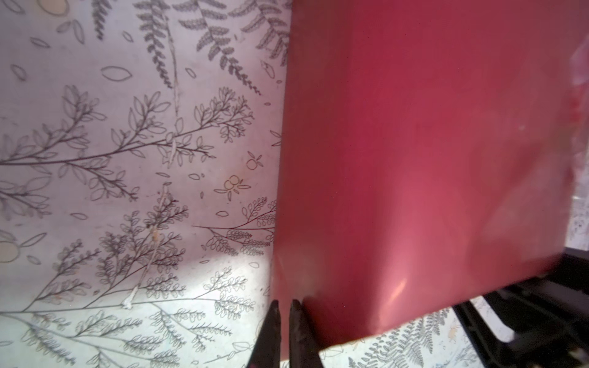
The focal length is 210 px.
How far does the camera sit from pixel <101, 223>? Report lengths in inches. 3.8
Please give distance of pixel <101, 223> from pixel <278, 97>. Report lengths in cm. 10.5
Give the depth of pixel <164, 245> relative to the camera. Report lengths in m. 0.107
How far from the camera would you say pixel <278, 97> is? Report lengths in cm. 11.7
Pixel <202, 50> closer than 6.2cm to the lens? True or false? false
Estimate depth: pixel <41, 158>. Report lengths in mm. 84
